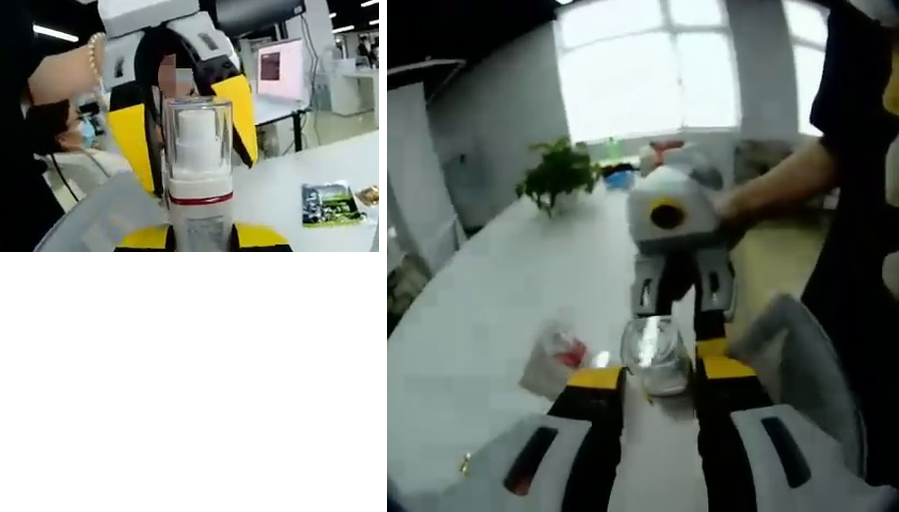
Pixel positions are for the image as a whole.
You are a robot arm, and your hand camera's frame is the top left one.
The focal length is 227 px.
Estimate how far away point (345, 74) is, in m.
2.980
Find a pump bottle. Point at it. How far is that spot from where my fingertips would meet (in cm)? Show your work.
Where the fingertips would meet: at (222, 218), depth ≈ 12.8 cm
Pump bottle: at (201, 194), depth ≈ 9.0 cm
Forward = object depth − fingertip depth = 9.0 − 12.8 = -3.8 cm
Right of the fingertips ≈ -1.2 cm
Down from the fingertips ≈ -2.7 cm
Total distance = √(forward² + right² + down²) = √((-3.8)² + (-1.2)² + (-2.7)²) = 4.8 cm
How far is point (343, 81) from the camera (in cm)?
310.4
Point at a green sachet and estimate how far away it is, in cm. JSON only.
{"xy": [327, 202], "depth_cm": 40.6}
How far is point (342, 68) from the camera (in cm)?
311.4
